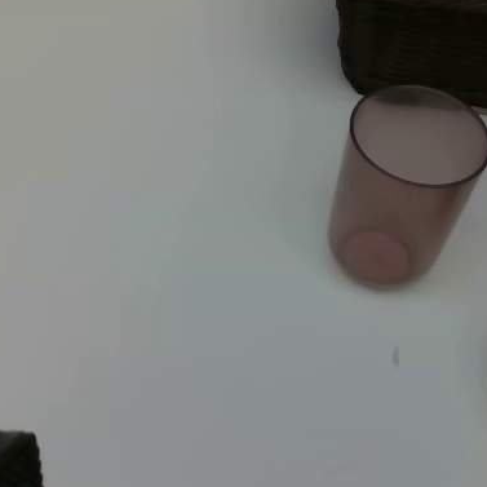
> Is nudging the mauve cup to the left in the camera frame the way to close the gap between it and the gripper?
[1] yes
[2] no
1
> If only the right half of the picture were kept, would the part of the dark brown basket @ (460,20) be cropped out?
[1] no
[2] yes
1
